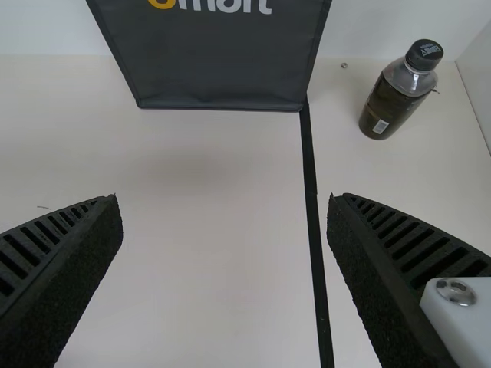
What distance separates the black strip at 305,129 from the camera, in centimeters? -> 52.2 cm.
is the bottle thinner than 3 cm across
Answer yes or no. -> No.
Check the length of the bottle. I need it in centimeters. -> 16.4 cm.
